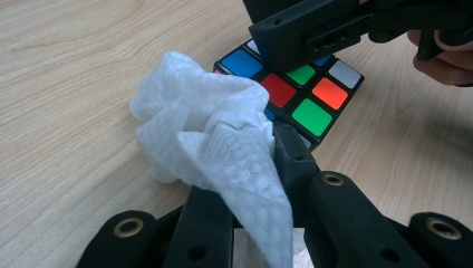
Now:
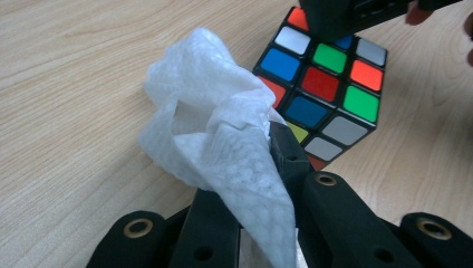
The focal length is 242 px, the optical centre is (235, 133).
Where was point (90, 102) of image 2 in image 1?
[38, 120]
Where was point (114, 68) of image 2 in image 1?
[66, 83]
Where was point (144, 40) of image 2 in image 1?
[101, 53]
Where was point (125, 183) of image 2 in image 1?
[72, 207]
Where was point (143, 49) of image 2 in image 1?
[99, 63]
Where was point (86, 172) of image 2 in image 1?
[28, 197]
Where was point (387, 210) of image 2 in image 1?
hidden
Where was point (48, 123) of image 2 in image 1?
out of view
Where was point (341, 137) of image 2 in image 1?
hidden
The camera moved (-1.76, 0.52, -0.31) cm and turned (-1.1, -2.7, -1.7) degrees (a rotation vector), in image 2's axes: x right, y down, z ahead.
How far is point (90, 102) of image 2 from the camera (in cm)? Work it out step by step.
In image 1: (38, 120)
Lens distortion: small
With the camera's turn undone = (38, 120) rotated by (1.1, 2.7, 1.7) degrees = (57, 110)
Disparity in x = 57 - 90 = -33 px
Pixels from centre = 57 - 235 = -178 px
Depth = (focal length * move right - pixels from centre * move ahead) / disparity = (242 * (-1.76) - (-178) * (-0.31)) / (-33) = (-425.92 - 55.18) / (-33) = -481.1 / (-33) = 14.6 cm
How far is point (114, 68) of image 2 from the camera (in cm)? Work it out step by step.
In image 1: (66, 83)
Lens distortion: small
With the camera's turn undone = (66, 83) rotated by (1.1, 2.7, 1.7) degrees = (83, 75)
Disparity in x = 83 - 114 = -31 px
Pixels from centre = 83 - 235 = -152 px
Depth = (focal length * move right - pixels from centre * move ahead) / disparity = (242 * (-1.76) - (-152) * (-0.31)) / (-31) = (-425.92 - 47.12) / (-31) = -473.04 / (-31) = 15.3 cm
